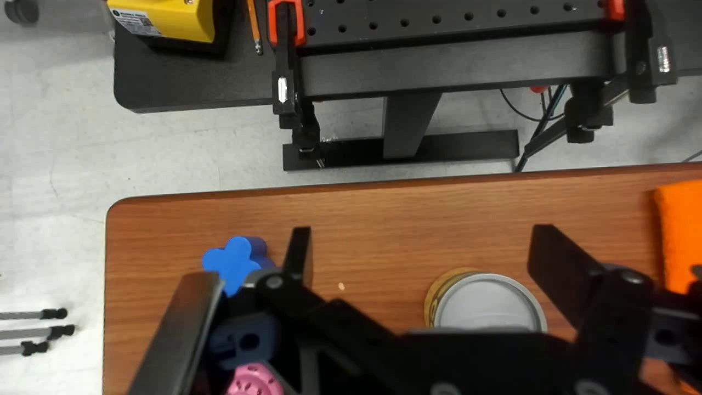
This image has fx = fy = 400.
Estimate how far from the lens pixel (x=440, y=292) is. 11.1 inches.
distance from camera to pixel (x=632, y=331)? 3.5 inches.
How far from the camera would you say the can at (x=485, y=302) is? 10.5 inches.
Could you estimate how far pixel (x=666, y=218) is from the camera? 11.8 inches.
How much distance separates the camera from pixel (x=605, y=122)? 14.0 inches.
